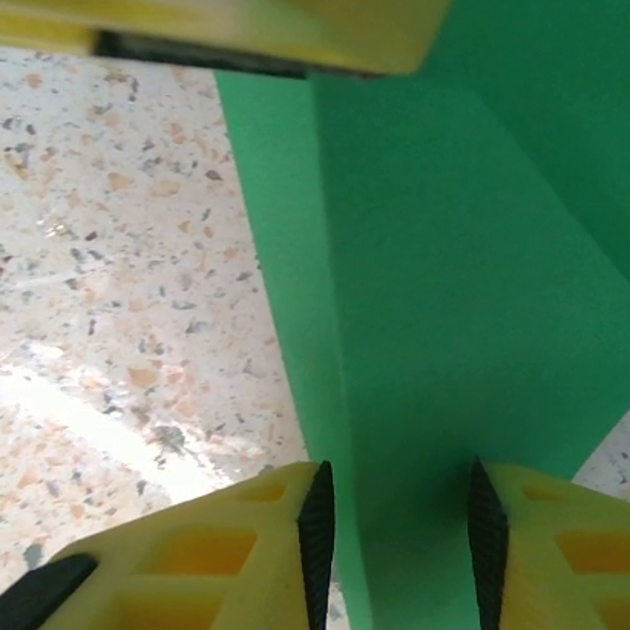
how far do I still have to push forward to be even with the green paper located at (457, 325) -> 2.0cm
